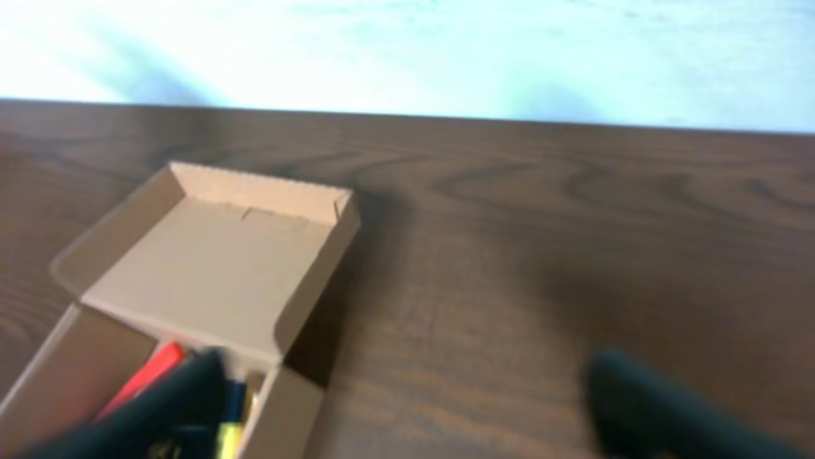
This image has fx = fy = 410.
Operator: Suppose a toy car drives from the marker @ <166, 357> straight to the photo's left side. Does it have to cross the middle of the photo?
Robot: No.
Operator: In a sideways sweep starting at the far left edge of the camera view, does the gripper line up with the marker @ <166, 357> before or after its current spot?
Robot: Before.
